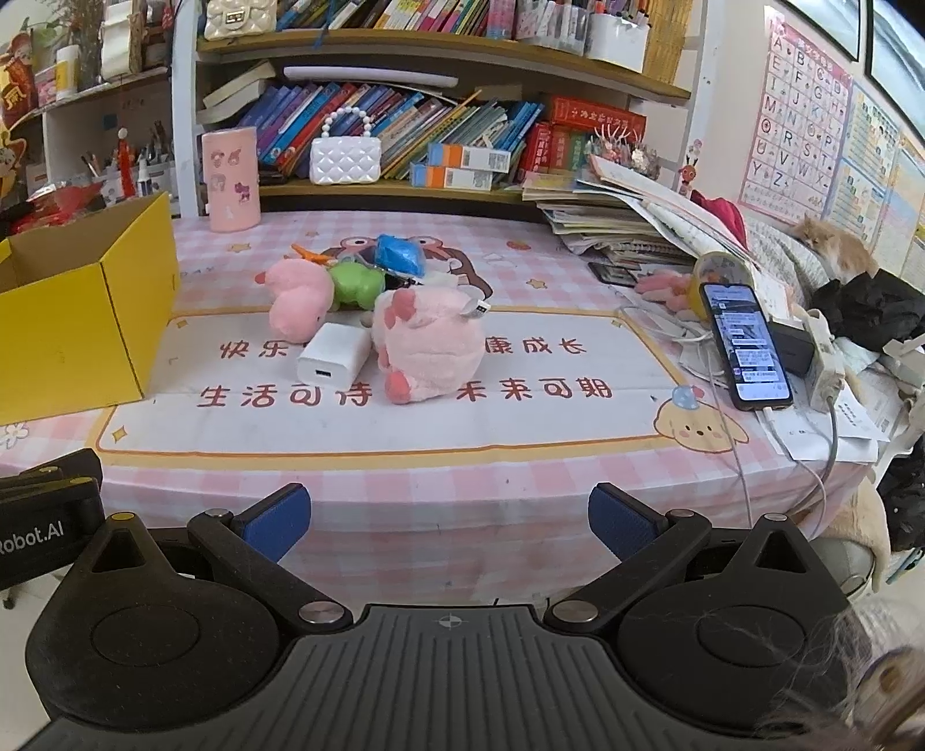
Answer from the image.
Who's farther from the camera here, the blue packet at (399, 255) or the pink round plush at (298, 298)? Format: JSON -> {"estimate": "blue packet"}
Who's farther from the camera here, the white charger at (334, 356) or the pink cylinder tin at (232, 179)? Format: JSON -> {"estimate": "pink cylinder tin"}
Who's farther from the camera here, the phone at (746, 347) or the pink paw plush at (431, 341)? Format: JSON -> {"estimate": "phone"}
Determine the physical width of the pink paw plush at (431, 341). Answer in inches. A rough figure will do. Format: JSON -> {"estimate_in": 3}
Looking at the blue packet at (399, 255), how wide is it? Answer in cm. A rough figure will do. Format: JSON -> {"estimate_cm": 5}
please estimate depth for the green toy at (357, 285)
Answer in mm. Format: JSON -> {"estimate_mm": 395}
